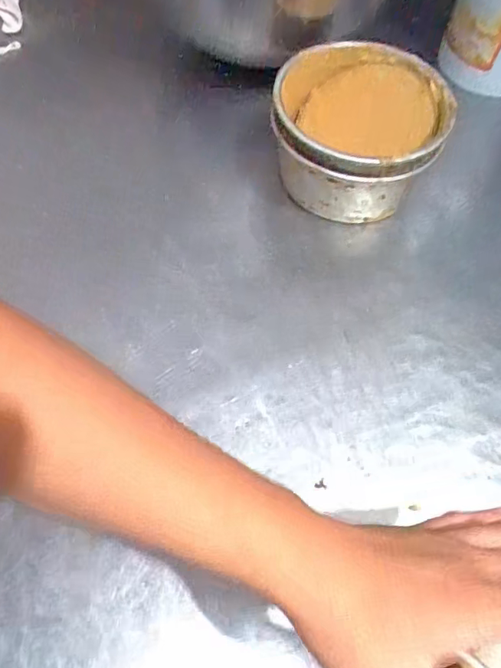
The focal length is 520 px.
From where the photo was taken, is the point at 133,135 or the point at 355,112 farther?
the point at 133,135

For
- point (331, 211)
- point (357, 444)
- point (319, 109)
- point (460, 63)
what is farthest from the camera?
point (460, 63)

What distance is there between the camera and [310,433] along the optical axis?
1.363ft

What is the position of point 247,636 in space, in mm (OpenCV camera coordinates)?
(-2, 205, 351)

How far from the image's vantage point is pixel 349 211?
0.501 m

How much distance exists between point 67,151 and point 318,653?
0.667 metres

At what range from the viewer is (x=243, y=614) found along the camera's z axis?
0.357 m

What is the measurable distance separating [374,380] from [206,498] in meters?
0.260

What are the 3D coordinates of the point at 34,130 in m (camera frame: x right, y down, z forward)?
(-0.281, -0.265, 0.674)

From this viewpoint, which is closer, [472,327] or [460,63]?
[472,327]

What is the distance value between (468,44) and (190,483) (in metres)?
0.686

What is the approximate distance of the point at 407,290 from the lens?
51.8 centimetres

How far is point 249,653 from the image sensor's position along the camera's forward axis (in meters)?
0.346

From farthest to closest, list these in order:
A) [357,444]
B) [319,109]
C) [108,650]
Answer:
[319,109], [357,444], [108,650]

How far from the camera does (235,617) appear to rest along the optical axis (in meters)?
0.357

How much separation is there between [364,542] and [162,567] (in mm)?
190

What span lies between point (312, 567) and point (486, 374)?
0.963ft

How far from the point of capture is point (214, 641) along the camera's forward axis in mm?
350

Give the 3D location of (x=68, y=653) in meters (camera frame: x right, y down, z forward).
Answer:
(-0.120, 0.212, 0.343)

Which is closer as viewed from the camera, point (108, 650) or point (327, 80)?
point (108, 650)

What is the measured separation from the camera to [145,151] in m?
0.709

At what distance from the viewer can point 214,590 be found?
0.364 metres

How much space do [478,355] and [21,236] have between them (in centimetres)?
71.4
